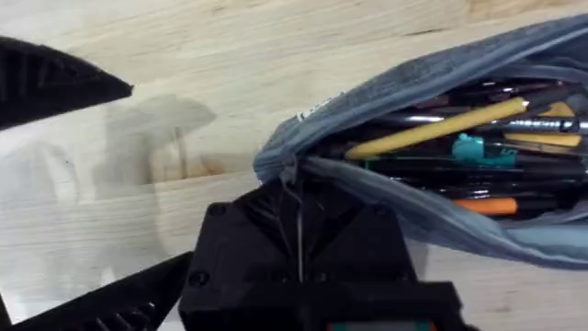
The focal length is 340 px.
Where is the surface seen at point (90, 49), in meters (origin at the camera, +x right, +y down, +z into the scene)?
(-0.196, -0.106, 0.317)

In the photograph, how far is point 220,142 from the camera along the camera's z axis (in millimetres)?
284

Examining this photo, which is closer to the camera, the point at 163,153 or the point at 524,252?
the point at 524,252

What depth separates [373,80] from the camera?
0.201 m

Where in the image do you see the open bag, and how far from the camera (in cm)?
(432,83), 17.2 cm

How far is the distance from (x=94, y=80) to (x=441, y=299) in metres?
0.184

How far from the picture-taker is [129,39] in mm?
310

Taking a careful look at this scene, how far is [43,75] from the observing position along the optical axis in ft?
0.528

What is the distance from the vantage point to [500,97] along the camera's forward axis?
211 mm

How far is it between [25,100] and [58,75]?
0.061 feet

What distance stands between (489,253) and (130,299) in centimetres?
20.9

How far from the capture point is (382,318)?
0.313 feet

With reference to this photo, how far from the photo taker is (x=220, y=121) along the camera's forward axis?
286 mm

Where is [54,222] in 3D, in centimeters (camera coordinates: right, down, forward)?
(-22.1, 5.6, 30.4)

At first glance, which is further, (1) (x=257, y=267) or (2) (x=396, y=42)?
(2) (x=396, y=42)

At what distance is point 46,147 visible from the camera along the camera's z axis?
1.031 feet

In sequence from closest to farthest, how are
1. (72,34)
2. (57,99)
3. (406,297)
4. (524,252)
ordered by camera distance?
1. (406,297)
2. (57,99)
3. (524,252)
4. (72,34)

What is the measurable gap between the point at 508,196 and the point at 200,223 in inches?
8.92
